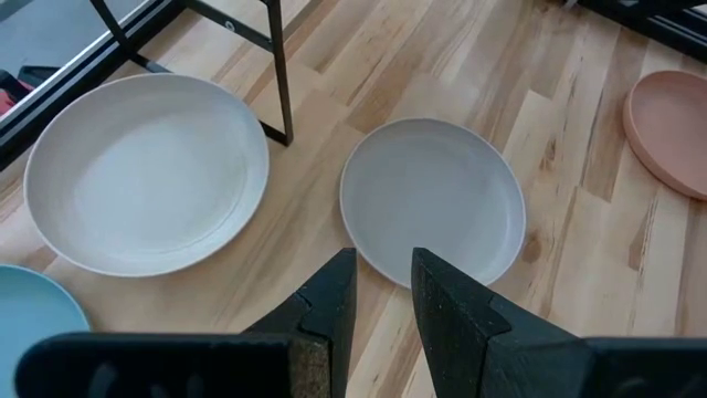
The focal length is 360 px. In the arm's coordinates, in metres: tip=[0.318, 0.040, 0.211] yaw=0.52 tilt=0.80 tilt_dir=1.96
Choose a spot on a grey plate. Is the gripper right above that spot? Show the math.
Grey plate: at (434, 199)
Spot straight below the gripper: (335, 333)
Gap right in the image ≈ 0.099 m
Gap up in the image ≈ 0.131 m
Image right, in the arm's axes = (cos(yaw), sin(yaw)) = (cos(0.52), sin(0.52)) = (0.868, 0.497)
Image up, in the arm's axes = (-sin(yaw), cos(yaw)) = (-0.497, 0.868)
Move = gap right × image right + gap up × image up = 0.099 × (0.868, 0.497) + 0.131 × (-0.497, 0.868) = (0.021, 0.163) m
Goal = tip + move = (0.318, 0.040) + (0.021, 0.163) = (0.339, 0.203) m
Distance to move = √(0.021² + 0.163²) = 0.164 m
Lined up (within 0.02 m)? 0.164 ≥ 0.02, so no
